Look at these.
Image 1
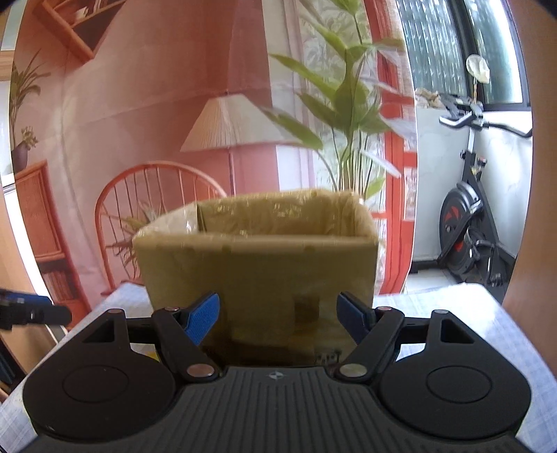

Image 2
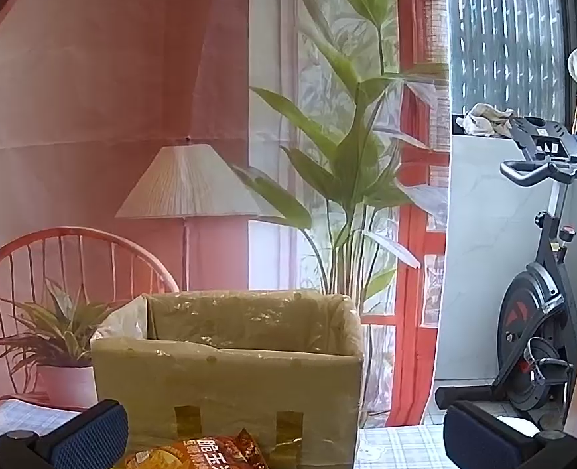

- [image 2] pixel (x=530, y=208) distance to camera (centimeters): 176
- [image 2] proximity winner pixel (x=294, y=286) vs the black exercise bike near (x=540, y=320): pixel (x=294, y=286)
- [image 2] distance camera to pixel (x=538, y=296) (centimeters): 142
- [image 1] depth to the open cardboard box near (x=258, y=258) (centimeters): 26
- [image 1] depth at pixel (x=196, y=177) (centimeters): 58
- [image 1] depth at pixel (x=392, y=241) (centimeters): 68
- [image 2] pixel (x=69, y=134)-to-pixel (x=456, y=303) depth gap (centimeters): 110
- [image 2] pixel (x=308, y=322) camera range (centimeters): 68
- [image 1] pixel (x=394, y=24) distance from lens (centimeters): 48
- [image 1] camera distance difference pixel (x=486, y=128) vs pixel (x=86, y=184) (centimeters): 31
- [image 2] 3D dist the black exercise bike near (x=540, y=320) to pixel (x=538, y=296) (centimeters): 11
